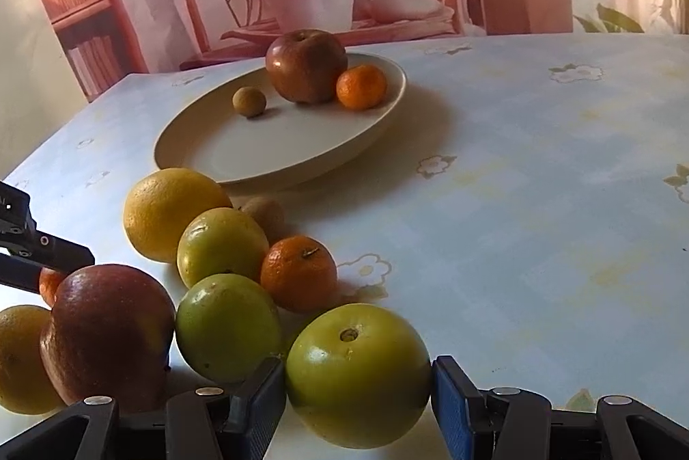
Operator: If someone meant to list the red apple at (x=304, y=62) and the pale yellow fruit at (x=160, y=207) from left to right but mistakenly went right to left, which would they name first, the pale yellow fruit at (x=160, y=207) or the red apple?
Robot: the red apple
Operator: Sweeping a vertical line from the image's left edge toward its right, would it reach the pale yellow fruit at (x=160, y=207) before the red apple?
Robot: yes
